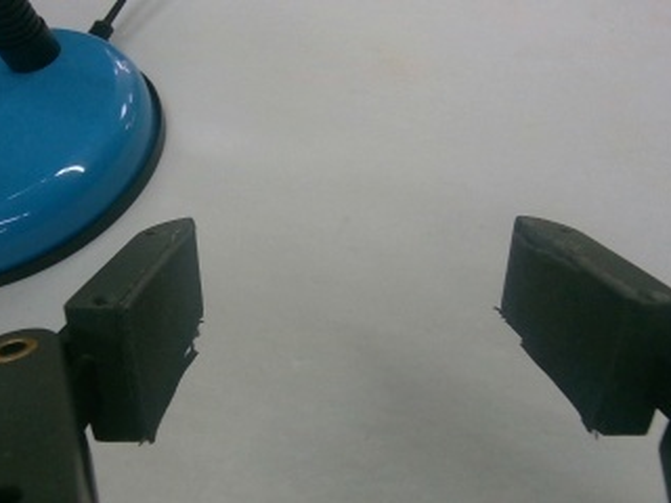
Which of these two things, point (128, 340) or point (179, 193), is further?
point (179, 193)

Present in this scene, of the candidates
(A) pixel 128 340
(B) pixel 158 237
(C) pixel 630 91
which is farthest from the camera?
(C) pixel 630 91

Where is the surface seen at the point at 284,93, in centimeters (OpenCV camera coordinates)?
(-2.5, -7.6, 21.7)

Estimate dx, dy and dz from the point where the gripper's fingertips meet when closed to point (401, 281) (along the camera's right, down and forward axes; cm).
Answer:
(1.8, 0.4, 4.6)

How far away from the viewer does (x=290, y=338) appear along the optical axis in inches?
5.89

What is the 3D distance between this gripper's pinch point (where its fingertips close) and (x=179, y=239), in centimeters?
4.4

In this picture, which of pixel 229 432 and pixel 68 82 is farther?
pixel 68 82

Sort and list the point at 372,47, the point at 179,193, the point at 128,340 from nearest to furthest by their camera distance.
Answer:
the point at 128,340, the point at 179,193, the point at 372,47

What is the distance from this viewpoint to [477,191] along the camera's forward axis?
0.179 metres

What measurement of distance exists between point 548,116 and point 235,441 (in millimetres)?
180

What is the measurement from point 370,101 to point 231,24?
0.333 ft

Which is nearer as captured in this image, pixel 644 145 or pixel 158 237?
pixel 158 237

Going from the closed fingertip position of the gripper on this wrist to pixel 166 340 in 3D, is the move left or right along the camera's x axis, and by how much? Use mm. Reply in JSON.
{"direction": "left", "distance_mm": 35}

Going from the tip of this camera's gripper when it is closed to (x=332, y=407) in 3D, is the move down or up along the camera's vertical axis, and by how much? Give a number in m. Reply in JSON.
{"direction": "down", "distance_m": 0.041}

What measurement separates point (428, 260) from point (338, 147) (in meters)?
0.066

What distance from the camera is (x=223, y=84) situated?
0.222 m

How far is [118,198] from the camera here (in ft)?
0.584

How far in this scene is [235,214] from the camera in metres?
0.178

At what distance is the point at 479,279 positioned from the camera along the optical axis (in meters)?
0.158

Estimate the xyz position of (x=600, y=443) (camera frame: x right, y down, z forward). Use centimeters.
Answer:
(7.4, 5.4, 12.9)

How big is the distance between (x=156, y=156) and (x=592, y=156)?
18.1 centimetres

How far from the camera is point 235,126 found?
205 millimetres

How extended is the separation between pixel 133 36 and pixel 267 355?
0.206 m

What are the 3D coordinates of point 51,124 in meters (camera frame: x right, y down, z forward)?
(-0.113, -0.051, 0.177)

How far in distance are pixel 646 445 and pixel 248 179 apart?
15.9 centimetres

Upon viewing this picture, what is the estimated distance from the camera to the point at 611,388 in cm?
7.5

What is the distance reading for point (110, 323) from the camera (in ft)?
0.220
